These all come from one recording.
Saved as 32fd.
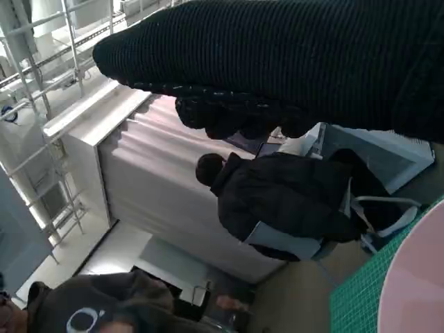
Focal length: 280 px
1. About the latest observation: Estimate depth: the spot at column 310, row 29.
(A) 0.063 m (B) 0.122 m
(A)
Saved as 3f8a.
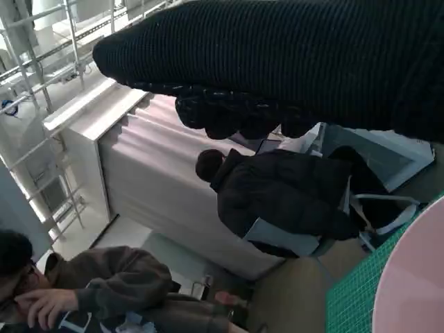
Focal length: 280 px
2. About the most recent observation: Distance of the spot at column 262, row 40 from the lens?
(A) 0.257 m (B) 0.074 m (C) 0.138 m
(B)
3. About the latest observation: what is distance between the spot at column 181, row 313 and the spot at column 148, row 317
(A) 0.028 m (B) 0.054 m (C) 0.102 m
(C)
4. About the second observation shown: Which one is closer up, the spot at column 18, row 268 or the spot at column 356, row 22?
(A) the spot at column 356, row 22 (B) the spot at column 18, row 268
(A)
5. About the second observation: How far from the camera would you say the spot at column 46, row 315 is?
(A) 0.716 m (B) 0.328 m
(A)
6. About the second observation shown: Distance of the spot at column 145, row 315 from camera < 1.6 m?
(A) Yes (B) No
(A)
